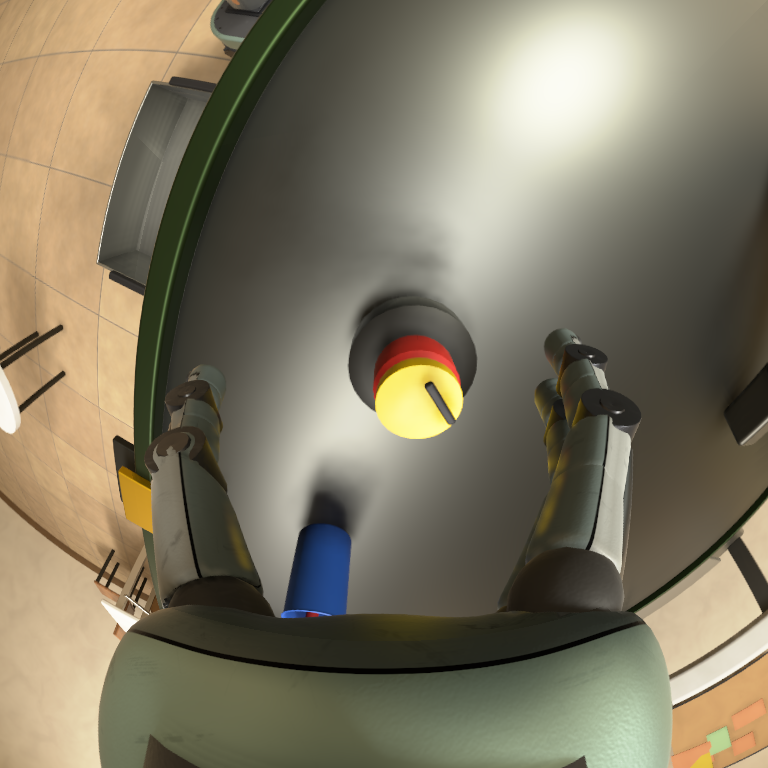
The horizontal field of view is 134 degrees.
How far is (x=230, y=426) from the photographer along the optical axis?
32.7cm

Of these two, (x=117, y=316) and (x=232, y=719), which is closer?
(x=232, y=719)

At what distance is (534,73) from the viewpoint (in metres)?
0.158

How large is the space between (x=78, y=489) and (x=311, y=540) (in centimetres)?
294.2

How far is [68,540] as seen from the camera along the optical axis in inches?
96.30

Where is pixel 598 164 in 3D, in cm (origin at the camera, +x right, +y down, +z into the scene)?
(18.3, -18.7, 19.3)

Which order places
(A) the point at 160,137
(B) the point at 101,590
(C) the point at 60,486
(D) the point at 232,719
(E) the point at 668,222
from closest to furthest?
(D) the point at 232,719
(E) the point at 668,222
(A) the point at 160,137
(C) the point at 60,486
(B) the point at 101,590

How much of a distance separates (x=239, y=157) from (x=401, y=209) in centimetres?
13.8

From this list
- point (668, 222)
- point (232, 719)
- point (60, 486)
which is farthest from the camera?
point (60, 486)

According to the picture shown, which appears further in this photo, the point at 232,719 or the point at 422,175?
the point at 422,175

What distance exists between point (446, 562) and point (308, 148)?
55.6 cm

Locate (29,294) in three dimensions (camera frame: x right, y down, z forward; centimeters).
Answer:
(-199.1, -50.3, 100.6)

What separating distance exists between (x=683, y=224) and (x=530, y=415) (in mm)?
274

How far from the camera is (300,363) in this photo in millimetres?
290

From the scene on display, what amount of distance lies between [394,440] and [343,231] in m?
0.207

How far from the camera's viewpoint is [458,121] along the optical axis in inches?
7.37

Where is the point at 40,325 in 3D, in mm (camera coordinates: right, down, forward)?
(-1954, -333, 1103)

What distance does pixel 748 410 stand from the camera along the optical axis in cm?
26.6

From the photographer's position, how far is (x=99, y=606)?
2.317 m

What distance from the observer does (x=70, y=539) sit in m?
2.411

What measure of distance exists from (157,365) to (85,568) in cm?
504.7

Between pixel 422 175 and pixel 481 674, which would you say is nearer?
pixel 481 674

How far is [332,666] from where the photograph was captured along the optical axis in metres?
0.024
